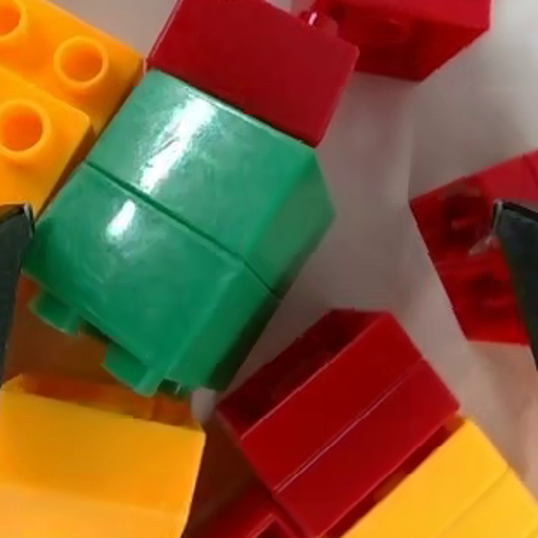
Judging by eye, the red brick is 10.4 cm from the camera.
The longest visible dimension of the red brick is 2.8 cm.
Width-wise, the red brick comes in at 1.7 cm.
